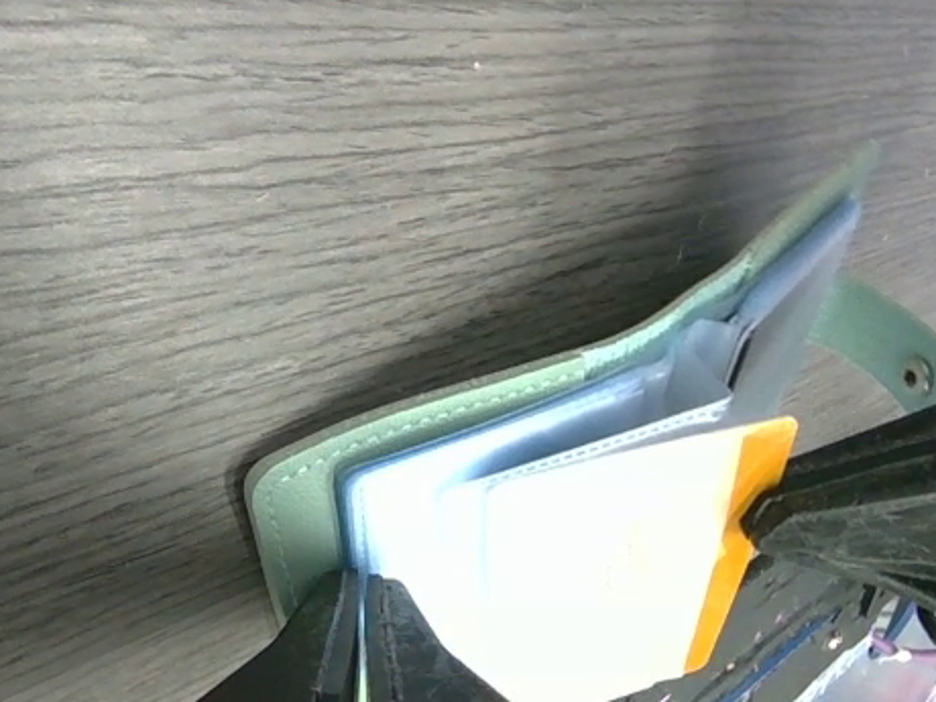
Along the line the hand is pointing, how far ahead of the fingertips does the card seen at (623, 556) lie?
0.010 metres
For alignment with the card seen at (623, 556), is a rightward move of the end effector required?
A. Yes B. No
A
